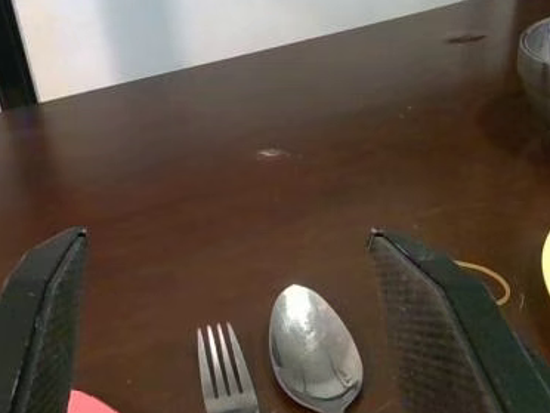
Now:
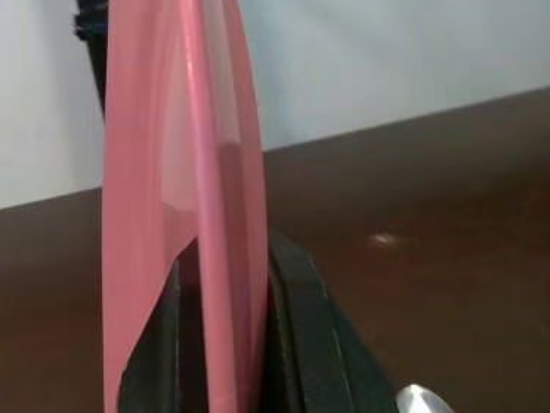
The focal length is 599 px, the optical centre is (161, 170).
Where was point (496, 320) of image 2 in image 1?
[372, 221]
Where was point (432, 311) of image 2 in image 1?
[313, 217]
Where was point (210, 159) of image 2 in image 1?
moved
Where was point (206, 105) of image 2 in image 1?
moved
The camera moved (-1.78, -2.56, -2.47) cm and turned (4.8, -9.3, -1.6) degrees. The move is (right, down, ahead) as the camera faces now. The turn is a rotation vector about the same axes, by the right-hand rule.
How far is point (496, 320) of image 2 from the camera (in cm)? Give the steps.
In image 1: (372, 221)
Lens distortion: small
Without the rotation = (372, 221) rotated by (-4.8, 9.3, 1.6) degrees = (490, 286)
Disparity in y = 286 - 320 = -34 px
Pixels from centre = 286 - 170 = 116 px
Depth = (focal length × move down - pixels from centre × move ahead) / disparity = (599 × (-2.56) - 116 × (-2.47)) / (-34) = (-1533.44 - (-286.52)) / (-34) = -1246.92 / (-34) = 36.7 cm
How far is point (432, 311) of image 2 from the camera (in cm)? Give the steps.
In image 1: (313, 217)
Lens distortion: small
Without the rotation = (313, 217) rotated by (-4.8, 9.3, 1.6) degrees = (422, 278)
Disparity in y = 278 - 311 = -33 px
Pixels from centre = 278 - 170 = 108 px
Depth = (focal length × move down - pixels from centre × move ahead) / disparity = (599 × (-2.56) - 108 × (-2.47)) / (-33) = (-1533.44 - (-266.76)) / (-33) = -1266.68 / (-33) = 38.4 cm
